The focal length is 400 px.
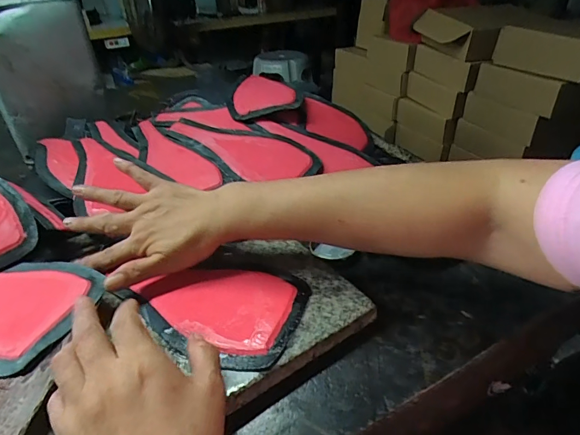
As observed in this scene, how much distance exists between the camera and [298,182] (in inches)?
13.37

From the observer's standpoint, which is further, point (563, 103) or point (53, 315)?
point (563, 103)

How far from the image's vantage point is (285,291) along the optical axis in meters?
0.346

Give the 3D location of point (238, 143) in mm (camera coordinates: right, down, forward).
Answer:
(-71, -102, 544)

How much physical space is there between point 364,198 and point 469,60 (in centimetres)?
80.1

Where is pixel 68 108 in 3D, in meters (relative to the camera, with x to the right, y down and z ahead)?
(-0.359, -0.177, 0.640)

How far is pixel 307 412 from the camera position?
10.99 inches

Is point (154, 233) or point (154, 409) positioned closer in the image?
point (154, 409)

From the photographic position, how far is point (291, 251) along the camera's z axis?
0.399m

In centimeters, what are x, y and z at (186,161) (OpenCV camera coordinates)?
(-13.6, -7.3, 51.7)

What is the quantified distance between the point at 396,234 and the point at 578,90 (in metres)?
0.697

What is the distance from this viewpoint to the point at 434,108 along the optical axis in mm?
1095

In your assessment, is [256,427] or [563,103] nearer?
[256,427]

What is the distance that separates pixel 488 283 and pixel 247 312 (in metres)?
0.226

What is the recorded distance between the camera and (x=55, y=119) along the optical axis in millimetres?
638

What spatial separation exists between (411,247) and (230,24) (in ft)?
6.789

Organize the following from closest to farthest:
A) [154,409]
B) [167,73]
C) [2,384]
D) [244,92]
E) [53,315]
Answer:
[154,409] < [2,384] < [53,315] < [244,92] < [167,73]

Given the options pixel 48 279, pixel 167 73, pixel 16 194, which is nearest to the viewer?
pixel 48 279

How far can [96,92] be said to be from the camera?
653 millimetres

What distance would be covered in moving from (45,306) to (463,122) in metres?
0.983

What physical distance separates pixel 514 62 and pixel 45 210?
36.13 inches

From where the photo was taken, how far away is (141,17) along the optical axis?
72.50 inches

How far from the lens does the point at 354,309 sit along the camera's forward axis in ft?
1.086
